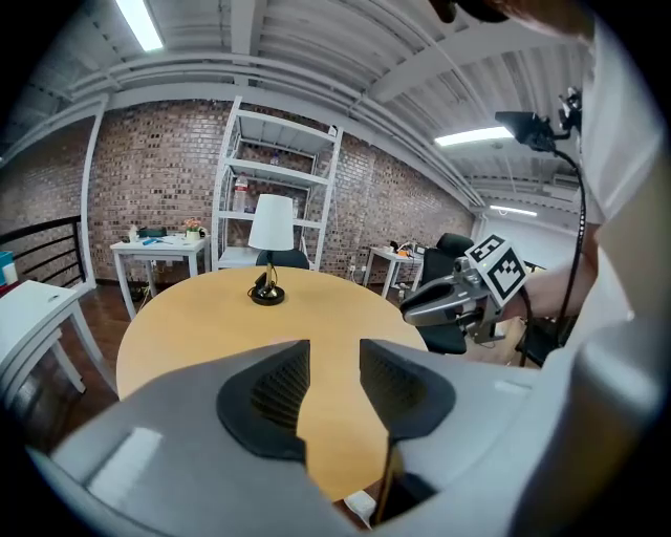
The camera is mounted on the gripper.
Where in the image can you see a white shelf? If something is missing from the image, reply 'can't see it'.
(276, 184)

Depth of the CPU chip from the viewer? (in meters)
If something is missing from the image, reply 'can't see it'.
can't see it

